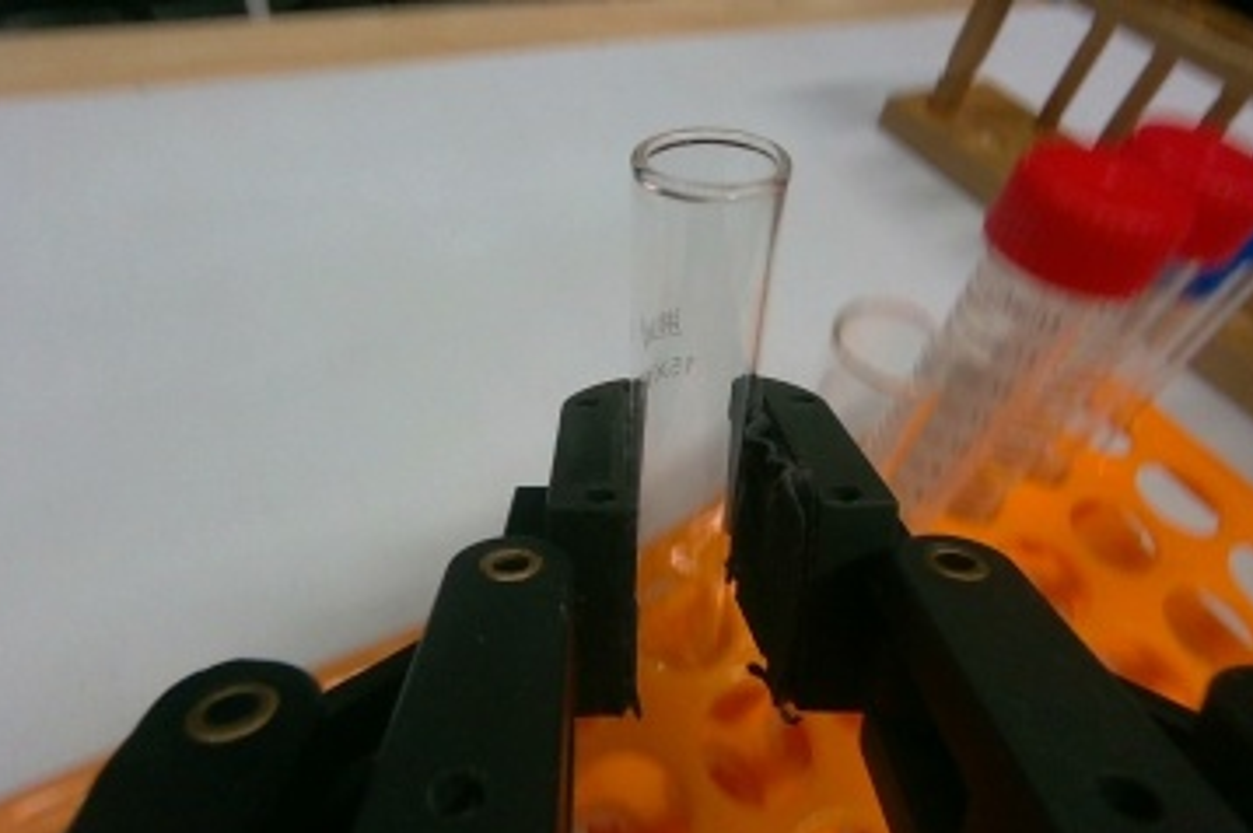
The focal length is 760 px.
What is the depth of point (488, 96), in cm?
32.1
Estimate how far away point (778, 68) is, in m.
0.38
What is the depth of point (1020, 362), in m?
0.10
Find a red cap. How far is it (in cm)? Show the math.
Location: (1086, 218)
Opposite edges: (1011, 174), (1160, 265)
Apparent span = √((1160 - 1011)² + (265 - 174)²) = 175 px
Real span ≈ 2.0 cm
Distance from the camera = focal length × real span / apparent span = 760 × 2.0 / 175 = 8.7 cm
